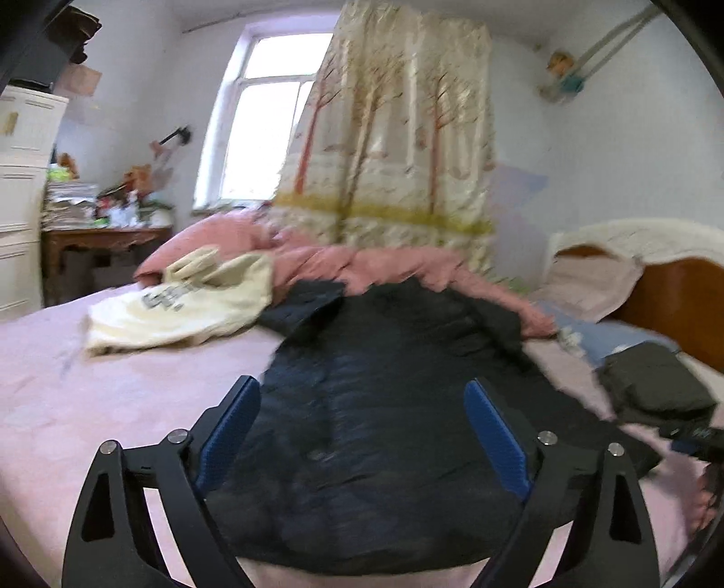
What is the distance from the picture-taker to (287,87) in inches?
56.21

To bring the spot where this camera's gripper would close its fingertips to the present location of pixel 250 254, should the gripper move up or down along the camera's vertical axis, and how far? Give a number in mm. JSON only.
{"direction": "up", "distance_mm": 161}

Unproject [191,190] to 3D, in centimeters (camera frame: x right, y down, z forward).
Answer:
(-105.8, -70.2, 140.7)

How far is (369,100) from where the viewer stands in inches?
51.43

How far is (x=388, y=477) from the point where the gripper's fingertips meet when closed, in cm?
15.6

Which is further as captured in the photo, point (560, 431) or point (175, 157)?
point (175, 157)

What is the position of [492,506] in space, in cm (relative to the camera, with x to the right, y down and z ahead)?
(11.9, 18.5, 17.9)

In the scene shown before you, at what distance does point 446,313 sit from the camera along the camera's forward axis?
0.607 meters

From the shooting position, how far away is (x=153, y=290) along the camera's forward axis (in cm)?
51.3

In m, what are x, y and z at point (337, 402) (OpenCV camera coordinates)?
(-0.030, 0.131, 0.346)

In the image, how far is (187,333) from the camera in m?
0.448

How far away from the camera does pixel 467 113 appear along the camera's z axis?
48.33 inches

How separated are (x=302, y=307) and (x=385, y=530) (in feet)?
1.724

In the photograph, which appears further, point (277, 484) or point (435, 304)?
point (435, 304)

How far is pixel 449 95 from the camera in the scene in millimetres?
1219

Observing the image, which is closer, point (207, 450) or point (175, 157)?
point (207, 450)

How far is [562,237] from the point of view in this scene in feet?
4.142

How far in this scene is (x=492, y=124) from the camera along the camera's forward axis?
1.254 meters

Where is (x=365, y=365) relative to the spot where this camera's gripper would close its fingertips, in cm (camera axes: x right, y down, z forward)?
(0.8, 7.3, 33.3)

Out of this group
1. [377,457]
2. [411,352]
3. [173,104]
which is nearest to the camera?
[377,457]

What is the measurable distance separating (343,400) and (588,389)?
0.530 meters

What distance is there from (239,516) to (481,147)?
5.513 feet

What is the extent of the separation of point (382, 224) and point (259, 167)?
934 mm

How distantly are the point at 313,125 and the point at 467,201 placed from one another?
0.883 meters

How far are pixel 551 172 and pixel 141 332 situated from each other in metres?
2.047

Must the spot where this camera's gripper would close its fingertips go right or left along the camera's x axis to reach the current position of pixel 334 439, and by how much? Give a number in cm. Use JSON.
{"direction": "left", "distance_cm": 2.8}

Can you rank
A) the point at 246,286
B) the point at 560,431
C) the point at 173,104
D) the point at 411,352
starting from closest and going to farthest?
1. the point at 560,431
2. the point at 411,352
3. the point at 246,286
4. the point at 173,104
